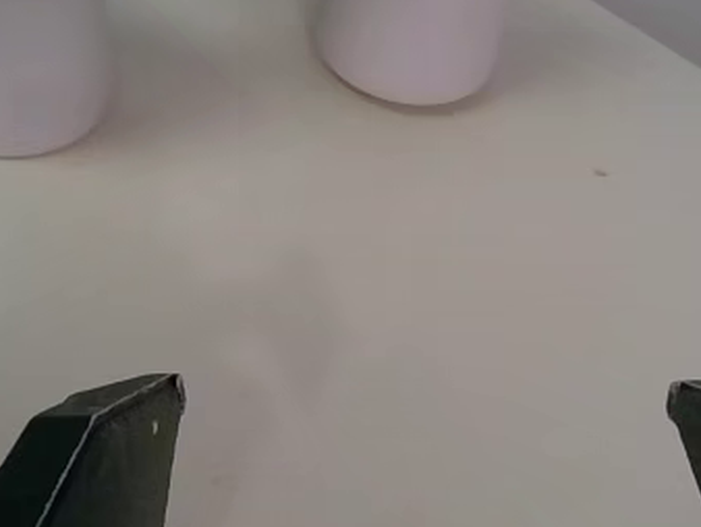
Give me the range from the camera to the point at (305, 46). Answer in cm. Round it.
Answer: 39 cm
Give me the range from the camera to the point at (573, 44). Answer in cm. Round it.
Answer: 43 cm
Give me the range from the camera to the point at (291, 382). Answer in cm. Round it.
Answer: 27 cm
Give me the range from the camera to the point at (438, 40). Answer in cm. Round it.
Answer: 33 cm
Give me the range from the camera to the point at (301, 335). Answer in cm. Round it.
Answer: 29 cm
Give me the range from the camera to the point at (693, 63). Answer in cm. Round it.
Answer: 46 cm
